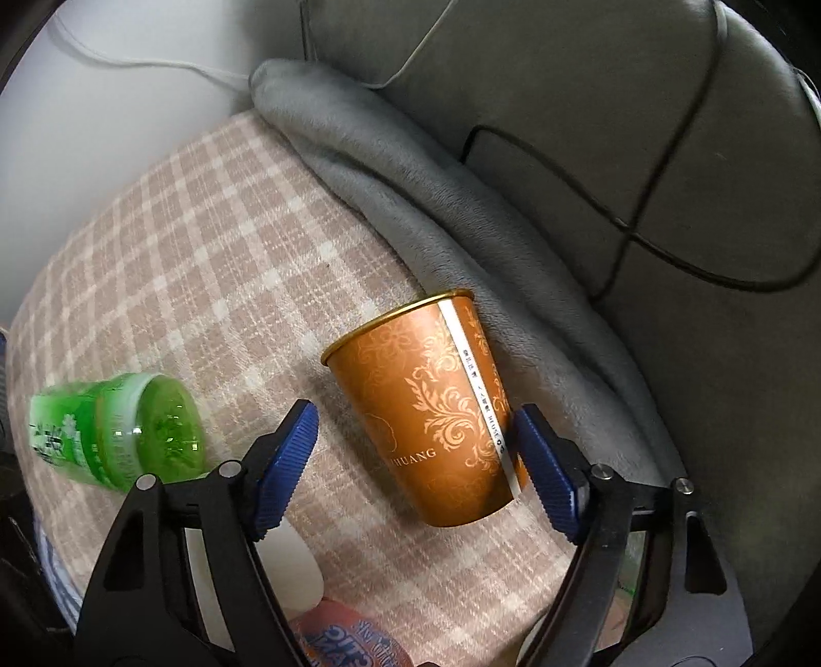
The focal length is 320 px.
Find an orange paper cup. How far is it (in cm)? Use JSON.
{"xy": [417, 373], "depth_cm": 10.4}
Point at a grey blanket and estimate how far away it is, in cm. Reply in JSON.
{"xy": [454, 230], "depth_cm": 15.6}
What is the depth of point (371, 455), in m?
0.15
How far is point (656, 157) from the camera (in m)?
0.07
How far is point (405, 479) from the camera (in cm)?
11.1
